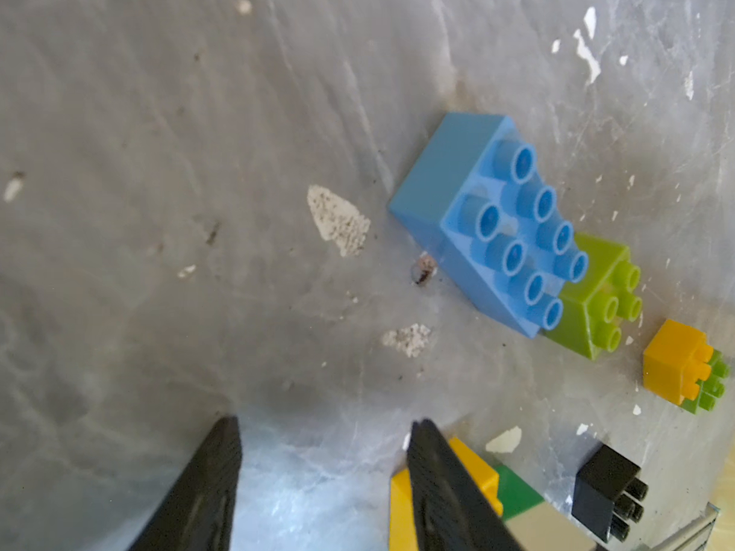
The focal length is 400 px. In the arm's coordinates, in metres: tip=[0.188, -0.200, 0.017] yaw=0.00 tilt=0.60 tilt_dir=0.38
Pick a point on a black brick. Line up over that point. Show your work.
Black brick: at (607, 488)
Where the gripper would land: (291, 412)
Error right in the picture: about 0.182 m
Error up in the picture: about -0.114 m
Picture right, in the arm's axes = (cos(yaw), sin(yaw)) = (cos(0.00), sin(0.00)) = (1.000, 0.000)
Picture up, in the arm's axes = (-sin(yaw), cos(yaw)) = (0.000, 1.000)
Move = error right * picture right + error up * picture up = 0.182 * (1.000, 0.000) + (-0.114) * (0.000, 1.000) = (0.182, -0.114) m
Target = tip + move = (0.188, -0.200) + (0.182, -0.114) = (0.370, -0.314) m
Length of the move = sqrt(0.182^2 + (-0.114)^2) = 0.215 m
Lined up before moving (within 0.02 m)? 0.215 >= 0.02, so no
